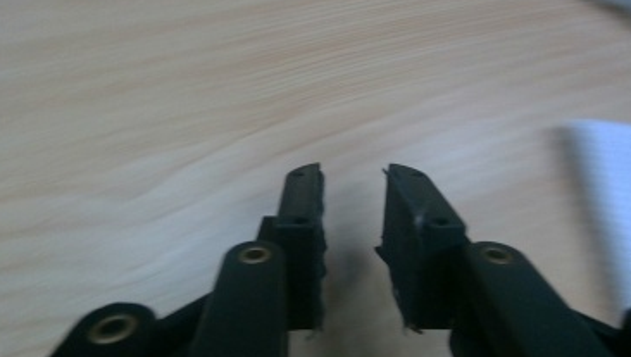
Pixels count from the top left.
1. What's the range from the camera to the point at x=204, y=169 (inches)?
5.1 in
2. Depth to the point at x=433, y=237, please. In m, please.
0.073 m
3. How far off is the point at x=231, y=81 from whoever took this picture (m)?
0.148 m
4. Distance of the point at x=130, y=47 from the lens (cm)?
15.6 cm
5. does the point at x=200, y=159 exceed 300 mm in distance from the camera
nope
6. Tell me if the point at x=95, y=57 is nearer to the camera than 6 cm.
nope
